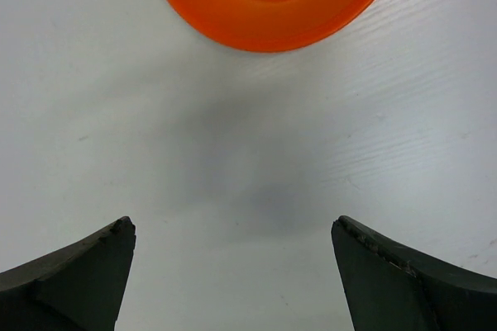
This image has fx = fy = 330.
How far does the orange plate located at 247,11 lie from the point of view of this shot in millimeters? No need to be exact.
195
